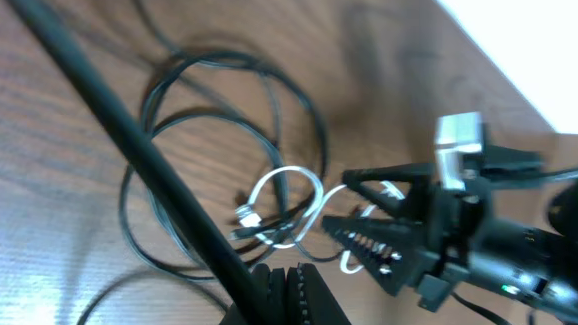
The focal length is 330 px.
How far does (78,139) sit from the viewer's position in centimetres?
22.8

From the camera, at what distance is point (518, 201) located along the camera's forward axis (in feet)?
2.473

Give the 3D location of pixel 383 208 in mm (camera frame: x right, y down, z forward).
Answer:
(87, 43, 300)

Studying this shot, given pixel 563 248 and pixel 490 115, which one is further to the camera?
pixel 490 115

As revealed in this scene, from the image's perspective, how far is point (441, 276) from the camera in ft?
0.719

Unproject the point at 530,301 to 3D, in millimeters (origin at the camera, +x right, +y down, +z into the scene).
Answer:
(170, 98, 227)

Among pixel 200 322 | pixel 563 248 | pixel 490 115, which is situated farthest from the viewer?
pixel 490 115

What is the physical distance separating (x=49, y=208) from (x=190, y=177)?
102 mm

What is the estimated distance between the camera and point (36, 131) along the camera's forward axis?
213 mm

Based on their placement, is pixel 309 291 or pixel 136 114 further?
pixel 136 114

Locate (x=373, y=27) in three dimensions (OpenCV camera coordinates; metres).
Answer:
(0.101, -0.162, 0.391)

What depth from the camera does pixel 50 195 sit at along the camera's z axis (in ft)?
0.729

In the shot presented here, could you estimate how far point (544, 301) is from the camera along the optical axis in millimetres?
222

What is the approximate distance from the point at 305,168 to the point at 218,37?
15.9cm

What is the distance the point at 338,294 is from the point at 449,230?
237 mm

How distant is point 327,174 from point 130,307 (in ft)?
0.772

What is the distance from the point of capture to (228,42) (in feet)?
0.934

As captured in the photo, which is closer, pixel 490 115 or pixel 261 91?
pixel 261 91

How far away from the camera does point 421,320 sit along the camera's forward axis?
562 millimetres

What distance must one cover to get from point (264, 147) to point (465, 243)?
0.622 ft

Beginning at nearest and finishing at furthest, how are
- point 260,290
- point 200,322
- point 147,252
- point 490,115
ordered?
point 260,290, point 147,252, point 200,322, point 490,115

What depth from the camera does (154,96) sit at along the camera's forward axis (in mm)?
254

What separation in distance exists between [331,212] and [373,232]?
15.4 cm
